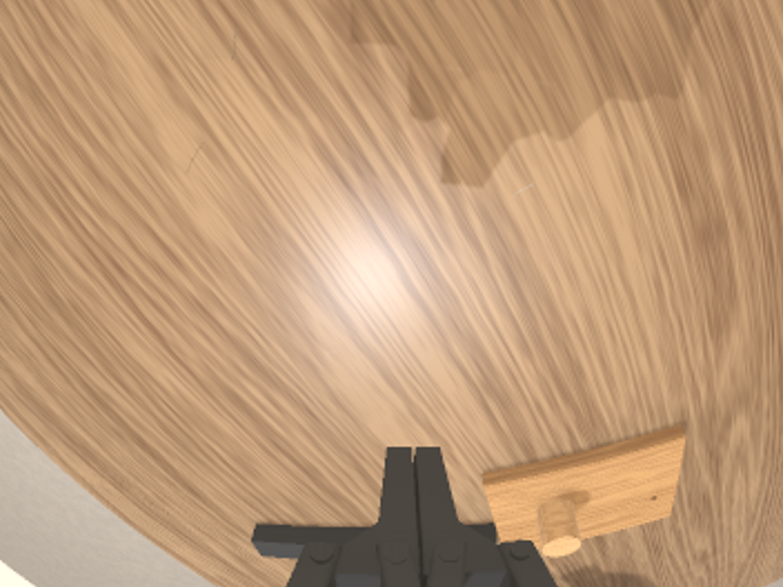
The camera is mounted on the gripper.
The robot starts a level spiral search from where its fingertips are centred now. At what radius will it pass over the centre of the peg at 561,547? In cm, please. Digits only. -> 17
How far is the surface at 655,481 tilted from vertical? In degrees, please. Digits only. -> 90
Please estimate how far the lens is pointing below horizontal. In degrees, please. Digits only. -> 60
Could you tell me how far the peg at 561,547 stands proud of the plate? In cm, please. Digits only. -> 3
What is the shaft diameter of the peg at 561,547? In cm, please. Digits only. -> 2
